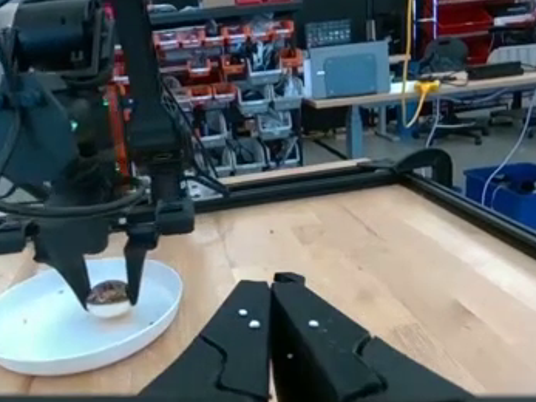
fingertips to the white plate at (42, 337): 40.4cm
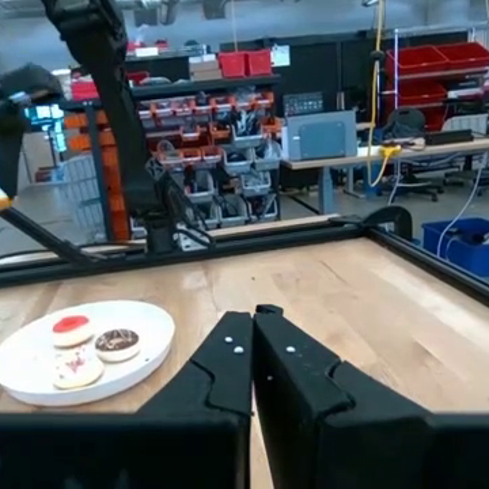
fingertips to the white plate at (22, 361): 43.4cm
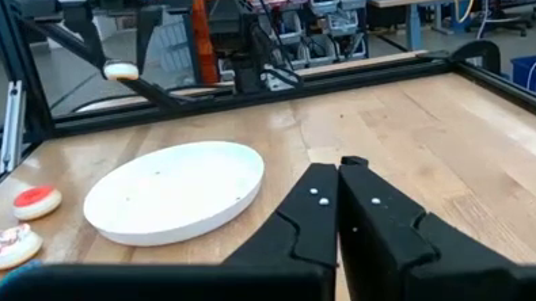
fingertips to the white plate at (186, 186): 41.5cm
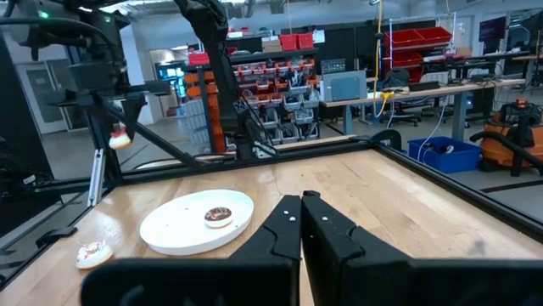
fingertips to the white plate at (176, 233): 41.0cm
